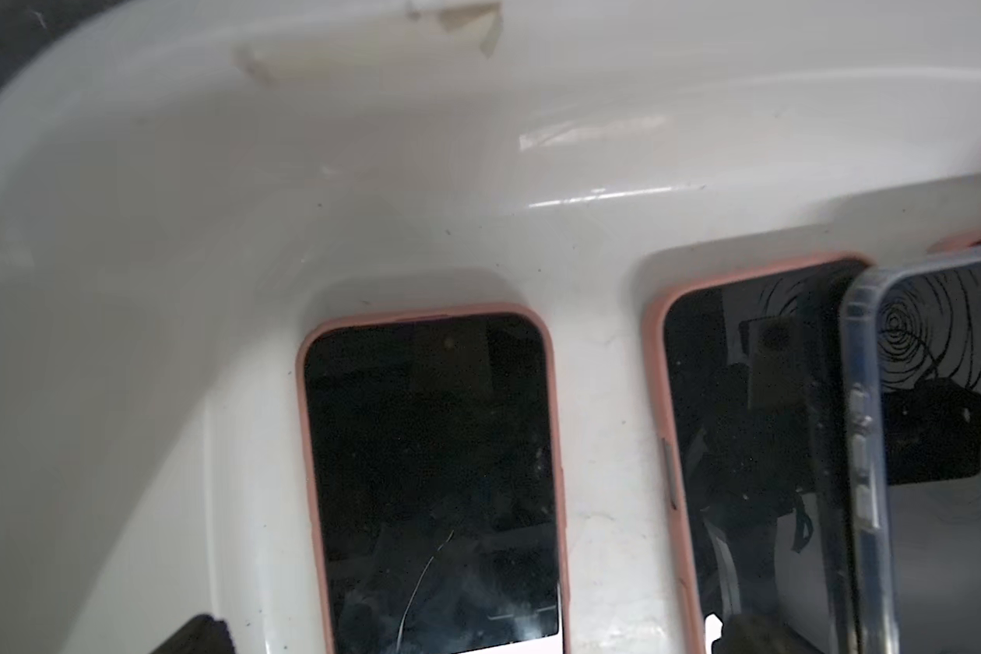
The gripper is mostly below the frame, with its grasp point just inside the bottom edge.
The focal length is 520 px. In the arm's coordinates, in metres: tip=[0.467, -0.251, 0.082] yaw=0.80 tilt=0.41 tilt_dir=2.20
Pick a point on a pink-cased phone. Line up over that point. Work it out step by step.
Pink-cased phone: pixel (434, 539)
Going straight down, the gripper lands at: (459, 507)
Error right in the image ~ -0.008 m
Error up in the image ~ -0.009 m
Image right, in the arm's axes = (cos(yaw), sin(yaw)) = (cos(0.80), sin(0.80)) = (0.697, 0.717)
Image up, in the arm's axes = (-sin(yaw), cos(yaw)) = (-0.717, 0.697)
Move = error right * image right + error up * image up = -0.008 * (0.697, 0.717) + (-0.009) * (-0.717, 0.697) = (0.001, -0.012) m
Target = tip + move = (0.467, -0.251) + (0.001, -0.012) = (0.468, -0.263) m
Length of the move = sqrt(0.001**2 + (-0.012)**2) = 0.012 m
Lined up before moving (within 0.02 m)? 0.012 < 0.02, so yes
